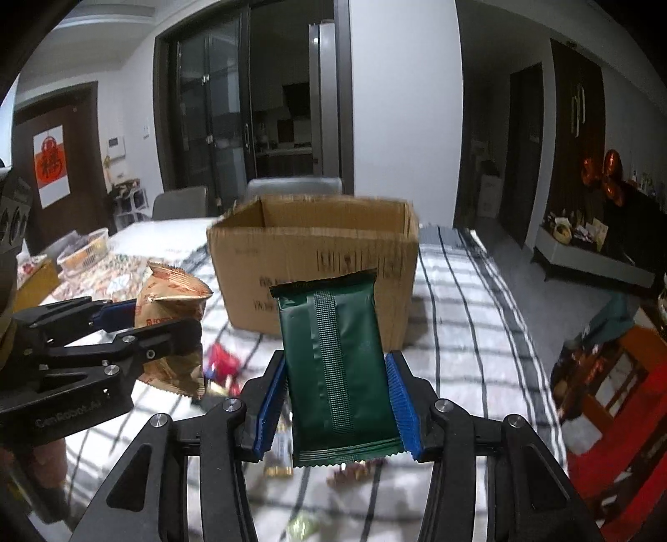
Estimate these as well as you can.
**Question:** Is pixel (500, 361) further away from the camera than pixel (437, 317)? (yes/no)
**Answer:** no

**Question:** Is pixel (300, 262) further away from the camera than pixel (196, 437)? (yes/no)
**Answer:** yes

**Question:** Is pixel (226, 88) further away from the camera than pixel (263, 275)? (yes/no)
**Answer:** yes

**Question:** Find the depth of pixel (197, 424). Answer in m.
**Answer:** 0.067 m

